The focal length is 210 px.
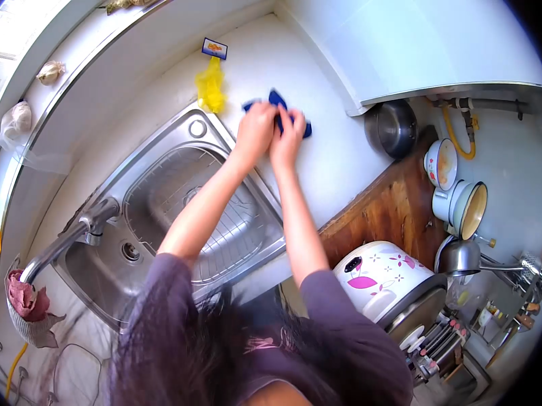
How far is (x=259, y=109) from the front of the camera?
0.348 meters

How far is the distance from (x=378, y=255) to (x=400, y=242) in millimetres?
198

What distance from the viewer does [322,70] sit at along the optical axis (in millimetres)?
393

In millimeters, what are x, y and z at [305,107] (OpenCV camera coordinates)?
(78, -205, 412)

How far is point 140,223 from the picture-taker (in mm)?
456

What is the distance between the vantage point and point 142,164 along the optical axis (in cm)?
38.7

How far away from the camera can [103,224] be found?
35.3 centimetres

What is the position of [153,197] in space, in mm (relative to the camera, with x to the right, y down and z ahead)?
(-328, -14, 519)

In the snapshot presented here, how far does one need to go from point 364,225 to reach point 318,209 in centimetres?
12.3

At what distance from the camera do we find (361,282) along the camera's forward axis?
361 mm

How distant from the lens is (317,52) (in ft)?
1.236

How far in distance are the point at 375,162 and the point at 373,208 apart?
4.93 inches

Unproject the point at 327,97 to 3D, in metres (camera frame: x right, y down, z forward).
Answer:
(0.131, -0.234, 0.414)

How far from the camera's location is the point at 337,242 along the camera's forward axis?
1.514 ft

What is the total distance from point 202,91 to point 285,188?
9.67 inches

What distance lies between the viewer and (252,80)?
0.377 m

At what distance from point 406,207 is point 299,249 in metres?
0.371
